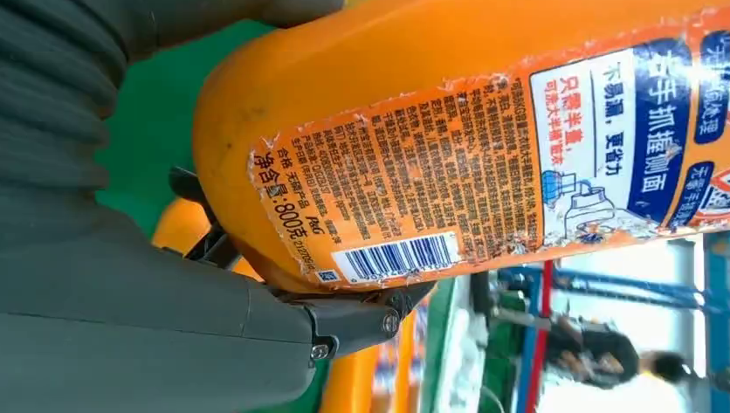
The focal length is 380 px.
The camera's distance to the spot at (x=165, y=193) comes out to 24.2 cm.
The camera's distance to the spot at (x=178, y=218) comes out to 22.8 cm.
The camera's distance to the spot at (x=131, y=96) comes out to 22.3 cm.
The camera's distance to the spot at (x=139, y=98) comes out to 22.7 cm.
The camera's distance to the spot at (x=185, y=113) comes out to 25.5 cm.
